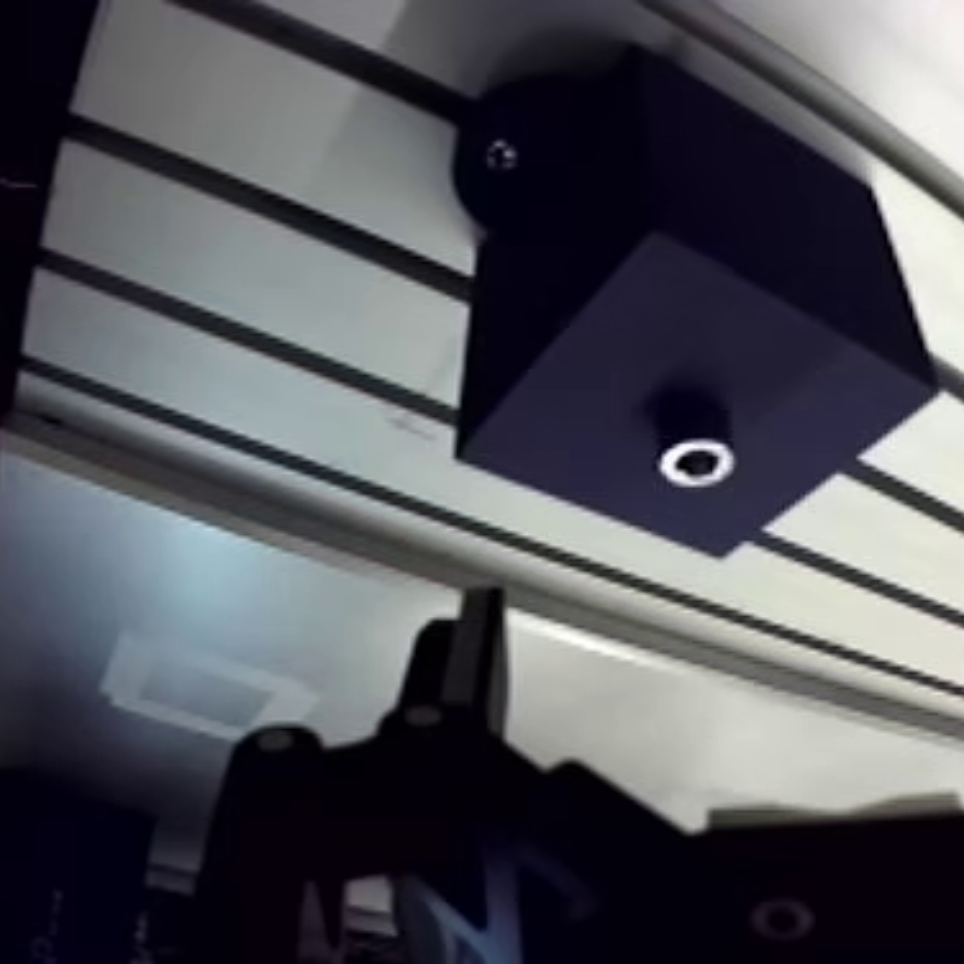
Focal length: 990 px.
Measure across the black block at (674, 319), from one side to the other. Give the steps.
Physical span ~ 9.9 cm
Edges: (601, 512), (753, 112)
Apparent span = sqrt((753 - 601)**2 + (512 - 112)**2) = 428 px
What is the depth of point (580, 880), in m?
0.090
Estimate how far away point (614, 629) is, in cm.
40.4
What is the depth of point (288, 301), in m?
0.269
